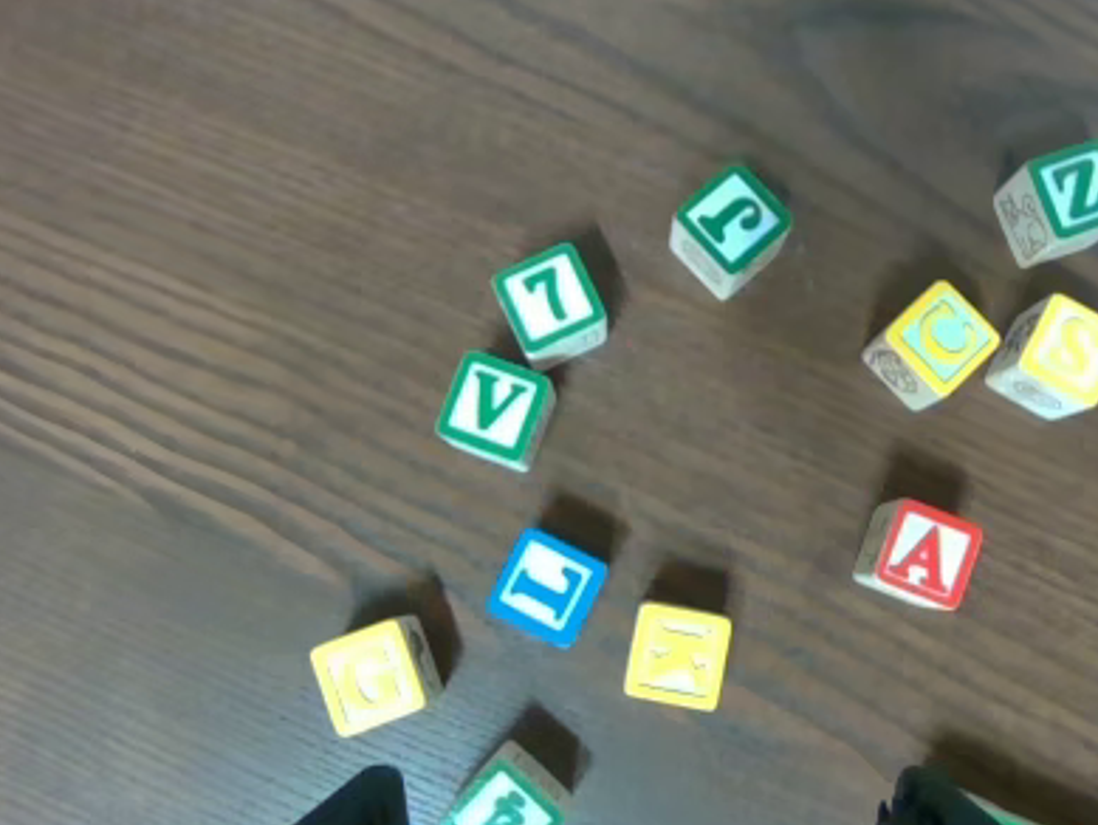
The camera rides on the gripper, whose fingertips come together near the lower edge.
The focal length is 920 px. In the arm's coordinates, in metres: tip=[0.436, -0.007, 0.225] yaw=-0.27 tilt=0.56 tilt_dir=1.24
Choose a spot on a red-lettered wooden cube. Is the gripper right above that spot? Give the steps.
Red-lettered wooden cube: pixel (918, 555)
Spot straight below the gripper: (606, 660)
Offset right in the picture ≈ 0.102 m
Offset up in the picture ≈ 0.037 m
Picture right, in the arm's axes = (cos(yaw), sin(yaw)) = (cos(-0.27), sin(-0.27)) = (0.964, -0.267)
Picture up, in the arm's axes = (-sin(yaw), cos(yaw)) = (0.267, 0.964)
Move = offset right × picture right + offset up × picture up = 0.102 × (0.964, -0.267) + 0.037 × (0.267, 0.964) = (0.108, 0.008) m
Goal = tip + move = (0.436, -0.007) + (0.108, 0.008) = (0.544, 0.001) m
Length of the move = √(0.108² + 0.008²) = 0.108 m
Lined up (within 0.02 m)? 0.108 ≥ 0.02, so no
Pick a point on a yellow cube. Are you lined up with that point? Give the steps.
Yellow cube: pixel (678, 637)
Spot straight below the gripper: (606, 660)
Offset right in the picture ≈ 0.023 m
Offset up in the picture ≈ 0.011 m
Picture right, in the arm's axes = (cos(yaw), sin(yaw)) = (cos(-0.27), sin(-0.27)) = (0.964, -0.267)
Picture up, in the arm's axes = (-sin(yaw), cos(yaw)) = (0.267, 0.964)
Move = offset right × picture right + offset up × picture up = 0.023 × (0.964, -0.267) + 0.011 × (0.267, 0.964) = (0.025, 0.004) m
Goal = tip + move = (0.436, -0.007) + (0.025, 0.004) = (0.461, -0.003) m
Length of the move = √(0.025² + 0.004²) = 0.025 m
Lined up (within 0.02 m)? 0.025 ≥ 0.02, so no
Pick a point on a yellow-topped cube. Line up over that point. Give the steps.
Yellow-topped cube: pixel (935, 343)
Spot straight below the gripper: (606, 660)
Offset right in the picture ≈ 0.108 m
Offset up in the picture ≈ 0.108 m
Picture right, in the arm's axes = (cos(yaw), sin(yaw)) = (cos(-0.27), sin(-0.27)) = (0.964, -0.267)
Picture up, in the arm's axes = (-sin(yaw), cos(yaw)) = (0.267, 0.964)
Move = offset right × picture right + offset up × picture up = 0.108 × (0.964, -0.267) + 0.108 × (0.267, 0.964) = (0.133, 0.075) m
Goal = tip + move = (0.436, -0.007) + (0.133, 0.075) = (0.569, 0.068) m
Length of the move = √(0.133² + 0.075²) = 0.153 m
Already lined up (within 0.02 m)? 0.153 ≥ 0.02, so no
